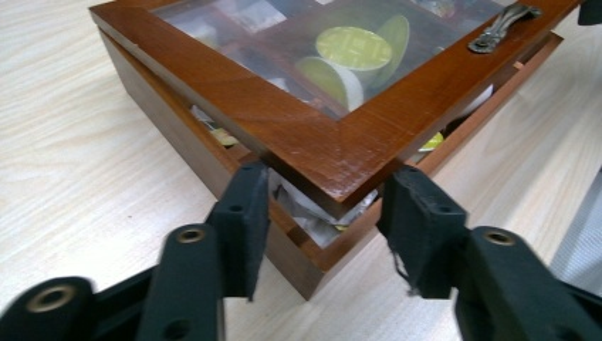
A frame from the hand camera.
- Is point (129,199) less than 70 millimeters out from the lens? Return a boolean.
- false
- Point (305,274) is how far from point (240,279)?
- 59 millimeters
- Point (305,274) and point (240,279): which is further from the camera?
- point (305,274)
